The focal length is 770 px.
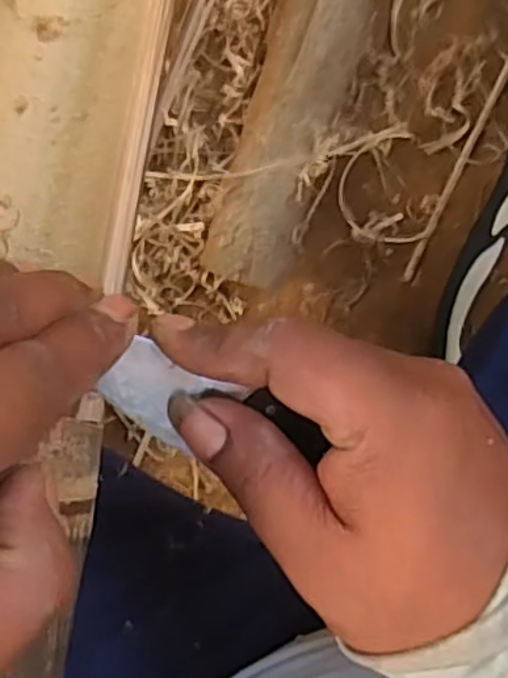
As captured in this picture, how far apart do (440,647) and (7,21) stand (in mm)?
258

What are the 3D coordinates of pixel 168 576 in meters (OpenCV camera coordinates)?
(-0.035, 0.096, 0.311)

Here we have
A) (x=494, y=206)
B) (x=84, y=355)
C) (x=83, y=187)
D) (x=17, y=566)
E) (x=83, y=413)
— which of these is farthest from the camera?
(x=494, y=206)

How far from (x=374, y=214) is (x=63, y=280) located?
51.3cm

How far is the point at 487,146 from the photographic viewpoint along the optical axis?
718 mm

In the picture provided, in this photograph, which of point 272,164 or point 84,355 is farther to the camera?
point 272,164

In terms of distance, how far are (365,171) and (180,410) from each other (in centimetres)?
50.0

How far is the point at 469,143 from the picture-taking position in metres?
0.71

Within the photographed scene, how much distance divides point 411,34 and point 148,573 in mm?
556

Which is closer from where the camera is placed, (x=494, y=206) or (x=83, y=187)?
(x=83, y=187)

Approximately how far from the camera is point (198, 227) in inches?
25.69

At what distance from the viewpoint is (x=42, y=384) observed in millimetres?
176

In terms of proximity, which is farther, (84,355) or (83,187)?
(83,187)

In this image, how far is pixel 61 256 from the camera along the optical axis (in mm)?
274

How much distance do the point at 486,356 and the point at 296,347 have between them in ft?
0.84

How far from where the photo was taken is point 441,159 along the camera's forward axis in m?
0.71

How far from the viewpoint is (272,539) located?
222mm

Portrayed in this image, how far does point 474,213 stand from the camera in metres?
0.70

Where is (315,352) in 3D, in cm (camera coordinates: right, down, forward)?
(1.6, 0.4, 20.6)

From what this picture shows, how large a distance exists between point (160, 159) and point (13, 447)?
0.52 m

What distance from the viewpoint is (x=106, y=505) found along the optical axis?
315mm

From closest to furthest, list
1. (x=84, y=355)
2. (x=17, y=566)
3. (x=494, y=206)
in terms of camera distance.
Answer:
(x=17, y=566) → (x=84, y=355) → (x=494, y=206)

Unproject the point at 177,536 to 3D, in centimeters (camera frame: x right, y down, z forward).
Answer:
(-3.3, 8.4, 32.6)
